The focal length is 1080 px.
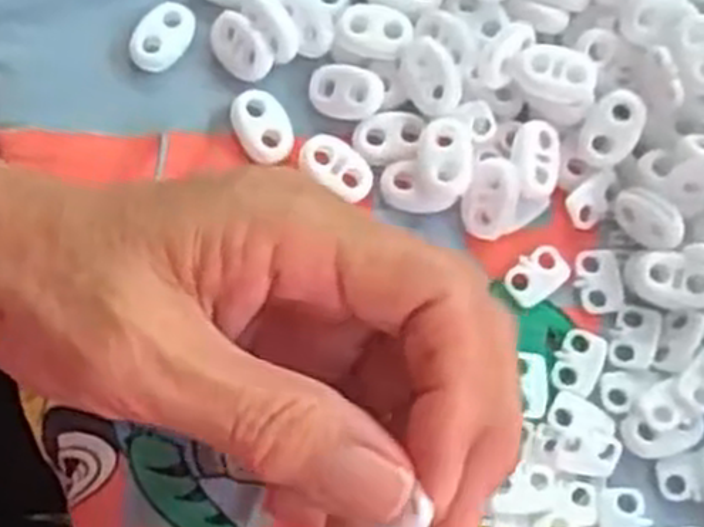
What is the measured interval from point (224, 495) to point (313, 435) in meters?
0.080

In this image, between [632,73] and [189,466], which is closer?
[189,466]

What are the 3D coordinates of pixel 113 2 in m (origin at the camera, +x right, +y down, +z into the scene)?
(-0.072, -0.079, 0.326)

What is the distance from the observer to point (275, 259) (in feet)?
0.735

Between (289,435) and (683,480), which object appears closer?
(289,435)

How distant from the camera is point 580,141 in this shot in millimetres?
317

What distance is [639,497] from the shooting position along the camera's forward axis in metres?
0.293

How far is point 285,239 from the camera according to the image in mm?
223

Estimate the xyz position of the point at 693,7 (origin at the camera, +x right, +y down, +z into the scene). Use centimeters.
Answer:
(9.4, -7.0, 31.0)

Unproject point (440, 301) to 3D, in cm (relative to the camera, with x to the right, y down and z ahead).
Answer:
(1.7, 0.8, 21.6)

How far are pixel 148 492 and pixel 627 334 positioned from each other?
0.140 metres

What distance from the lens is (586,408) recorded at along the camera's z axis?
29.9cm

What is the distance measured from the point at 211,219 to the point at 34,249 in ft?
0.129

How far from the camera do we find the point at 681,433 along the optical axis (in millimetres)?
295

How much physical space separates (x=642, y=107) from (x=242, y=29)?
0.381 ft

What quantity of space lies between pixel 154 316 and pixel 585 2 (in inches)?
6.78

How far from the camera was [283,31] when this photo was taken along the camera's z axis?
32.0 centimetres

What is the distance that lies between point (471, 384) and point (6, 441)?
249 mm

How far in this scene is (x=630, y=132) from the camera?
0.313 meters

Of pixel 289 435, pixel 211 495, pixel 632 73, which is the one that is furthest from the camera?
pixel 632 73

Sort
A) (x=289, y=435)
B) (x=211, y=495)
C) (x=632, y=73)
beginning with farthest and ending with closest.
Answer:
(x=632, y=73) → (x=211, y=495) → (x=289, y=435)

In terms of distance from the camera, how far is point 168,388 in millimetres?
213

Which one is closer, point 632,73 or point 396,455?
point 396,455
